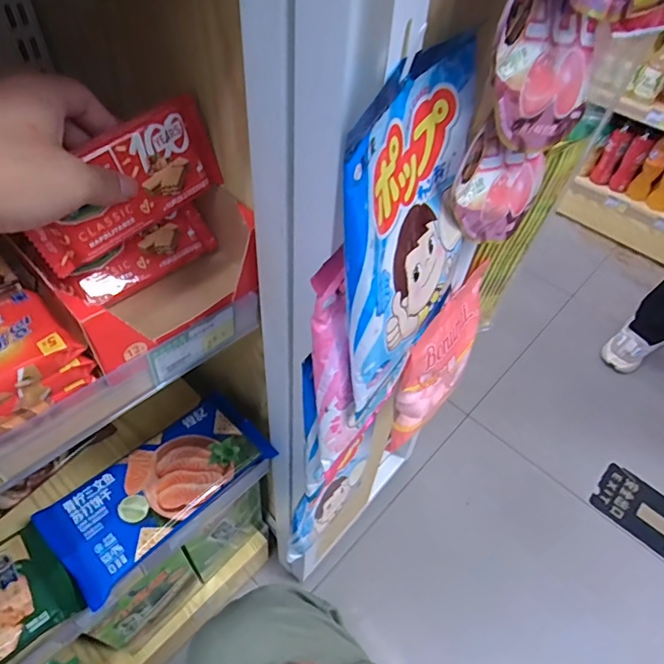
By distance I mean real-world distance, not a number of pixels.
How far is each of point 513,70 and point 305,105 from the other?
0.355 feet

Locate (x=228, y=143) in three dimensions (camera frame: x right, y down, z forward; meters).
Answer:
(-0.069, -0.126, 0.321)

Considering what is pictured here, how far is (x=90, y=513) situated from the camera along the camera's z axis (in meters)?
0.47

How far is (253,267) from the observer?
1.130ft

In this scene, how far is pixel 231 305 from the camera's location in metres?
0.35

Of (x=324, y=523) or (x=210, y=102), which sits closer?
(x=210, y=102)

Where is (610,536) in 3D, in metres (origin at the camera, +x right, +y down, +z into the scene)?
(0.596, 0.437, 1.027)

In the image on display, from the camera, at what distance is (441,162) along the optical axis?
0.28 metres

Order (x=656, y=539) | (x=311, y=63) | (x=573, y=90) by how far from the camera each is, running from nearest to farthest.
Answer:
(x=311, y=63) → (x=573, y=90) → (x=656, y=539)

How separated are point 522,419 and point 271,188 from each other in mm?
1381

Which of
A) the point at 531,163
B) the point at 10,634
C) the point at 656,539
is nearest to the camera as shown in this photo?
the point at 531,163

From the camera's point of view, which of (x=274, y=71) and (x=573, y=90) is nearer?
(x=274, y=71)

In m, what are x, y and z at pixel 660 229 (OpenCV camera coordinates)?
(1.105, -0.346, 1.615)

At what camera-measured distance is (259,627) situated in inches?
19.85

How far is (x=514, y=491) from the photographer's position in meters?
1.12

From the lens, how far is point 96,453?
561mm

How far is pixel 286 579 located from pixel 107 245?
0.80 metres

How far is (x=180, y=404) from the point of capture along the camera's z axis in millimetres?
606

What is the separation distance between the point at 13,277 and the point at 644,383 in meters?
1.43

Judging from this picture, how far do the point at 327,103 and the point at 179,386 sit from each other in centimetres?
46.9

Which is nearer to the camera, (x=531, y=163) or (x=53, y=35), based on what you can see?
(x=531, y=163)

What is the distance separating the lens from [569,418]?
139.4 centimetres

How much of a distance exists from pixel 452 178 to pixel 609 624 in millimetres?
1164
